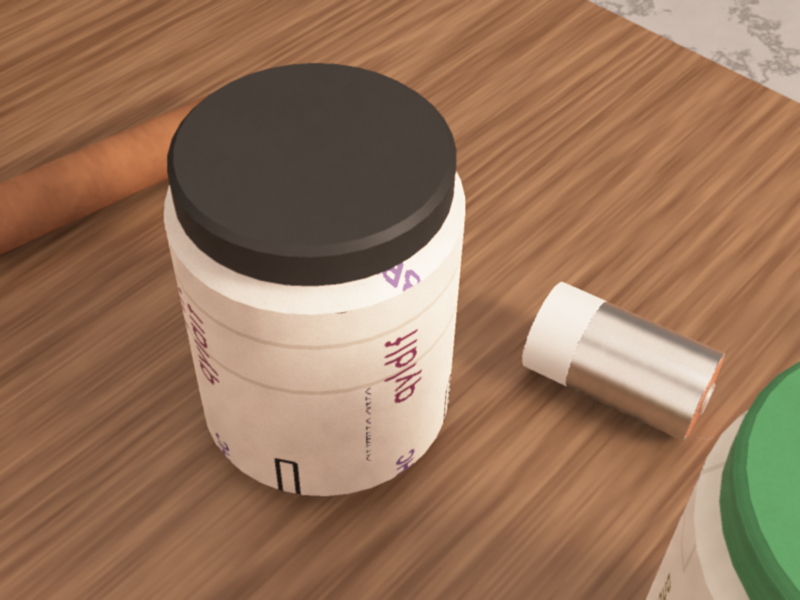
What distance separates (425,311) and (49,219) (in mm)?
188

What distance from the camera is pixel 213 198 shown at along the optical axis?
0.28 m

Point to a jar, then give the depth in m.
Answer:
[318, 272], 0.270 m

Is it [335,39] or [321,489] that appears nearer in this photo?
[321,489]

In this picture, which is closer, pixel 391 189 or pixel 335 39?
pixel 391 189

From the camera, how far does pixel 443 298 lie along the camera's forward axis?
304mm

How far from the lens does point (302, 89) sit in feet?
1.00

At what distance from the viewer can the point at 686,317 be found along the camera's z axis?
1.331 ft

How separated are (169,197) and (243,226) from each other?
0.04m

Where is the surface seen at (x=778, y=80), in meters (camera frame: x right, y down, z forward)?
(0.711, -0.413, 2.004)

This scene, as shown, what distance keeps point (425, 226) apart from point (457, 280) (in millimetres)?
42

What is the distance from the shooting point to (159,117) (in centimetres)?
44.0

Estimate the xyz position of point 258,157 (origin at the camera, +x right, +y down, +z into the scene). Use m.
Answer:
(-0.038, -0.038, 0.286)

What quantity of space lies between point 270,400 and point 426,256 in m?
0.06

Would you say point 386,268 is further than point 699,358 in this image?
No

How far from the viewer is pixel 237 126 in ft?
0.97

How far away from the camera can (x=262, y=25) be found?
0.53m

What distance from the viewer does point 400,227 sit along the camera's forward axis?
0.27 metres
